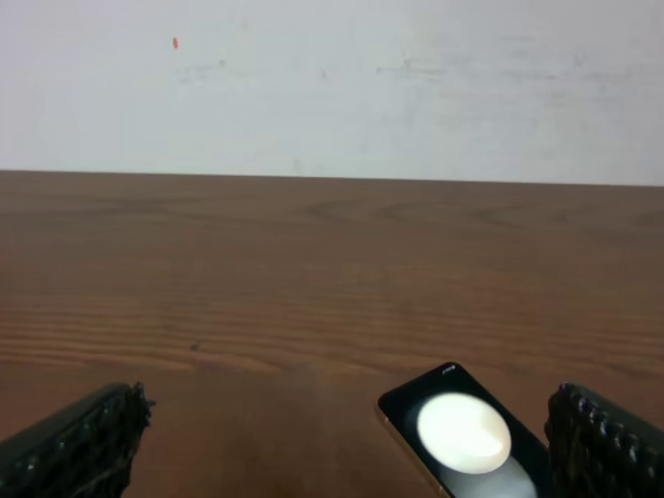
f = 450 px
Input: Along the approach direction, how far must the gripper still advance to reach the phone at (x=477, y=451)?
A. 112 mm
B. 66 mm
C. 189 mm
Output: A.
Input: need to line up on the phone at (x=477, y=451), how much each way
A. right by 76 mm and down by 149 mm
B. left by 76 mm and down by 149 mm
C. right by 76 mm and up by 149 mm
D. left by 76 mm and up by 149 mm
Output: A.
